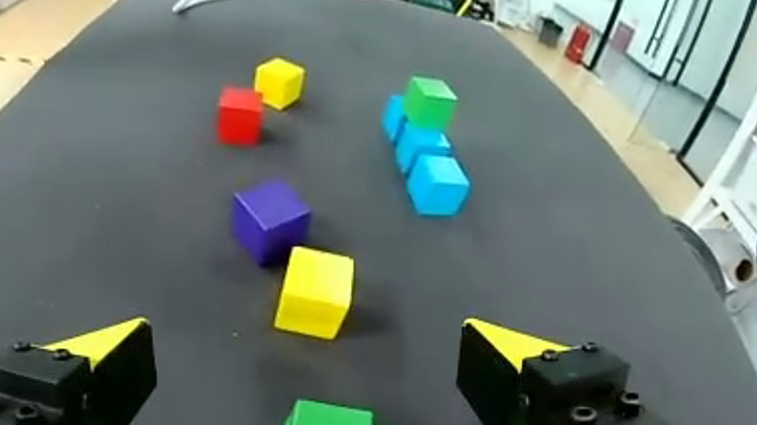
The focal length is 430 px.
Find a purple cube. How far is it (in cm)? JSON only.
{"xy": [272, 217], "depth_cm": 21.3}
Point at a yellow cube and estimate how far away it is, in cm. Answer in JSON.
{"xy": [316, 293], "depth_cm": 18.1}
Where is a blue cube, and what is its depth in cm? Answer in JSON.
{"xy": [436, 183], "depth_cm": 27.0}
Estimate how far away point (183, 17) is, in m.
0.494
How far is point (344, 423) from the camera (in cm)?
13.5
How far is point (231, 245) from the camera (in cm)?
23.2
